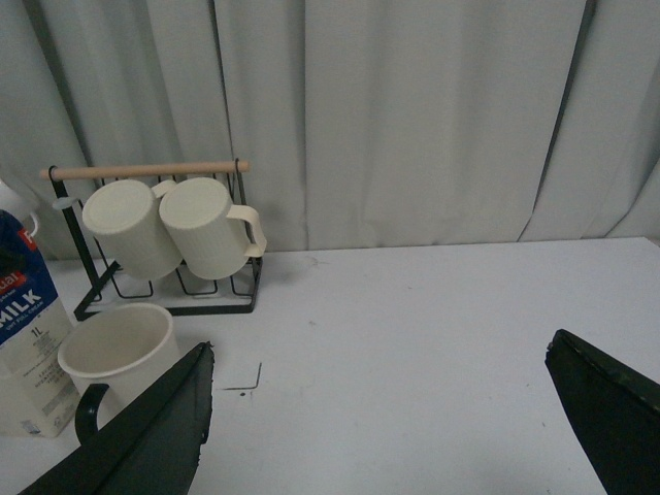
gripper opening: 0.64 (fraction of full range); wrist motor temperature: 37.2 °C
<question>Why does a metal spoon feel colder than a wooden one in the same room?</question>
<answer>Metal conducts heat away from your hand faster than wood does.</answer>
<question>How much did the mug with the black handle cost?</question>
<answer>Can't tell from the photo</answer>
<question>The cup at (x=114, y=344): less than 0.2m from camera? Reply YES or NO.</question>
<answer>NO</answer>
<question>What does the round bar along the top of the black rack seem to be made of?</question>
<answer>Light-coloured wood</answer>
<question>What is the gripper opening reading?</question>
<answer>0.64 of full range</answer>
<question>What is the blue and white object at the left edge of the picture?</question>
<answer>It is a carton of milk.</answer>
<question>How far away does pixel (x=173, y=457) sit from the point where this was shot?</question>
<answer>0.079m</answer>
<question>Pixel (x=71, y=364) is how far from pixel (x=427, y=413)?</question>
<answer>0.320m</answer>
